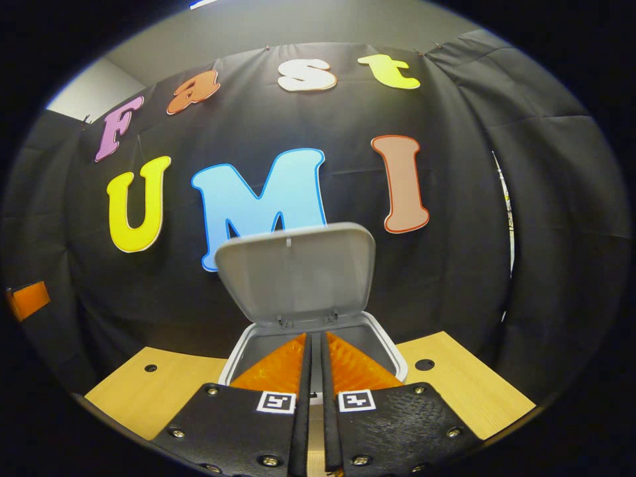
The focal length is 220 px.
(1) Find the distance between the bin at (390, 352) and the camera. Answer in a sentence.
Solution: Measured from the camera, the bin at (390, 352) is 19.4 centimeters away.
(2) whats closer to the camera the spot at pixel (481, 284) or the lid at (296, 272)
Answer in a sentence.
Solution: From the camera's viewpoint, the closer of the spot at pixel (481, 284) and the lid at (296, 272) is the lid at (296, 272).
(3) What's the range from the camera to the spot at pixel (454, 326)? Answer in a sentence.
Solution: The spot at pixel (454, 326) has a depth from the camera of 52.3 centimeters.
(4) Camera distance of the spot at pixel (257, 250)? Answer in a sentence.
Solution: Relative to the camera, the spot at pixel (257, 250) sits at a depth of 21.4 centimeters.
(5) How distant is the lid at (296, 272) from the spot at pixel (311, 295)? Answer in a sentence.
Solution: A string stretched from the spot at pixel (311, 295) to the lid at (296, 272) would measure 4.8 centimeters.
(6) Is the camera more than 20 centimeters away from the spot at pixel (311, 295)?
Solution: yes
